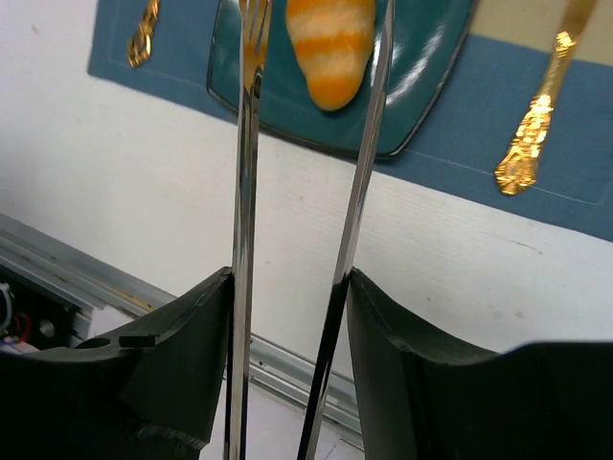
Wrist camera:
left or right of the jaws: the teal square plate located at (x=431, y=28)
right
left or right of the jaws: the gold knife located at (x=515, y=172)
right
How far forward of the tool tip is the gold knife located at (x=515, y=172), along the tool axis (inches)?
4.7
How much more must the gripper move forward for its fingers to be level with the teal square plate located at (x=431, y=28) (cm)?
18.7
